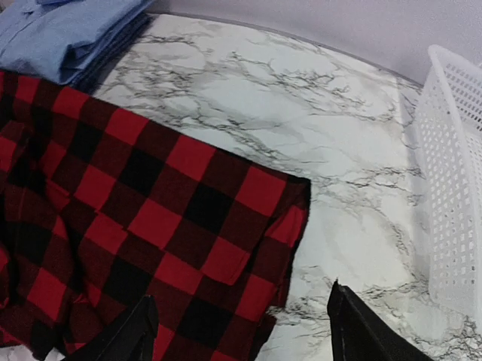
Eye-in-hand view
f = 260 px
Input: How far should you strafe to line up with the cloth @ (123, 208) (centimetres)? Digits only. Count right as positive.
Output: -10.9
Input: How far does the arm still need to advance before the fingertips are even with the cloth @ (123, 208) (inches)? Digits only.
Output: 5.4
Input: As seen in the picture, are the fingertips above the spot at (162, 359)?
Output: yes
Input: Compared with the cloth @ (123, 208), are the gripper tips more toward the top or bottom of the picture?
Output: bottom
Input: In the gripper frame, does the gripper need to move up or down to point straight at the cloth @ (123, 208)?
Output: down
